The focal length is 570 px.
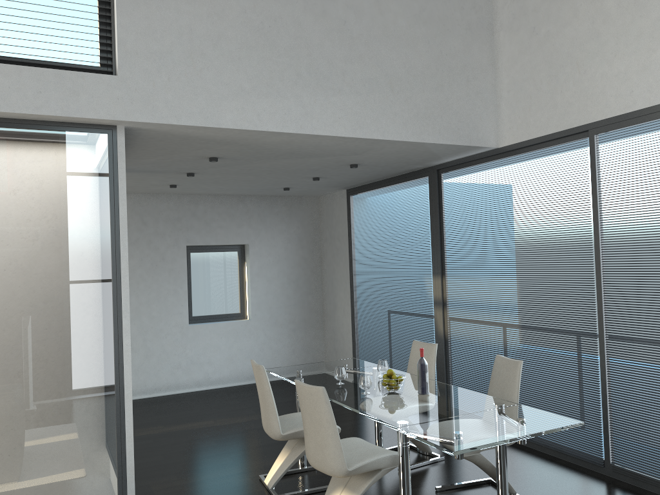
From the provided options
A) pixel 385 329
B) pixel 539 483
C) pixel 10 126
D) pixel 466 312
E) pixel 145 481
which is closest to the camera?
pixel 10 126

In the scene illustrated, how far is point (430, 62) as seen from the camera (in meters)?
4.99

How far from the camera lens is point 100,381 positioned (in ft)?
12.6

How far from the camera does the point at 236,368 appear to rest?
26.6ft

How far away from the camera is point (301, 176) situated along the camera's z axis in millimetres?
6653

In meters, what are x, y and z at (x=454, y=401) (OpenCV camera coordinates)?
(0.83, 1.03, 3.84)

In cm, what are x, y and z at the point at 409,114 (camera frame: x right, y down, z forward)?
(68, -113, 487)

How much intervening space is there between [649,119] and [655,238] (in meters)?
0.83

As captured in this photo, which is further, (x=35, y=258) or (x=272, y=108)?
(x=272, y=108)

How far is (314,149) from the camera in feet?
16.6

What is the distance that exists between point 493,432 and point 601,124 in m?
2.56

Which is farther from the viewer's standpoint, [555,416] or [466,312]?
[466,312]

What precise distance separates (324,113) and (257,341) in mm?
4577

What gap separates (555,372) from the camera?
15.7 ft

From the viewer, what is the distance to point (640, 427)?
4097 mm

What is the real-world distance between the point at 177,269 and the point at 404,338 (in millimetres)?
3227

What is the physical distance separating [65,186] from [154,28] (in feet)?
4.08

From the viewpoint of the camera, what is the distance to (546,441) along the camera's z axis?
4911 millimetres

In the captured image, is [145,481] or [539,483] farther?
[145,481]

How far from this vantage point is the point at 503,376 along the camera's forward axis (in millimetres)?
4115

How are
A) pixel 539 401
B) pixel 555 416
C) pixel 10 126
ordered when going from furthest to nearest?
pixel 539 401, pixel 10 126, pixel 555 416

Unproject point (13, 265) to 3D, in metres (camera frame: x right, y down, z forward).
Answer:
(-2.01, 0.12, 3.64)

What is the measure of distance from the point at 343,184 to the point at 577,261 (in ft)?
11.6
